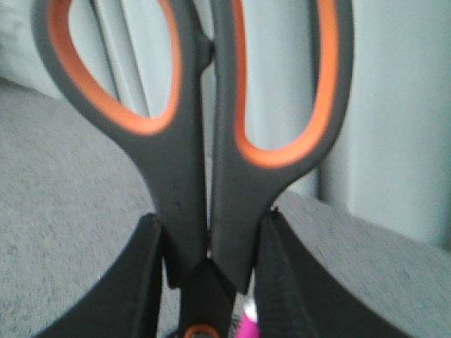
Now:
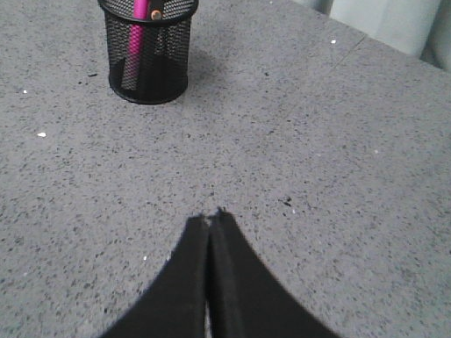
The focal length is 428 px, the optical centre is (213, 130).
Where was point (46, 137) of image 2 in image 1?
out of view
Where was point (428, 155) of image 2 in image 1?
out of view
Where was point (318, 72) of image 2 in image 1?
out of view
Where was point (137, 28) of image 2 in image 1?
out of view
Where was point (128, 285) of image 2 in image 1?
out of view
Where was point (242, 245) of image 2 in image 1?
on the gripper
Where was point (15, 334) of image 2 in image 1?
out of view
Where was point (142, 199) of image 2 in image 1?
out of view
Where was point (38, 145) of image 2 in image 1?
out of view
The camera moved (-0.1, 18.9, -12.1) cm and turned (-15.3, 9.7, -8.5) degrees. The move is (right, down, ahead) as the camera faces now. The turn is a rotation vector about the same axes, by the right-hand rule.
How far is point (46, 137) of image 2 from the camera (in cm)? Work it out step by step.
In image 1: out of view, so can't triangulate
Depth by eye ≈ 38.1 cm
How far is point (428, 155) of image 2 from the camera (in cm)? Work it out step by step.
In image 1: out of view, so can't triangulate
Depth by eye ≈ 42.2 cm
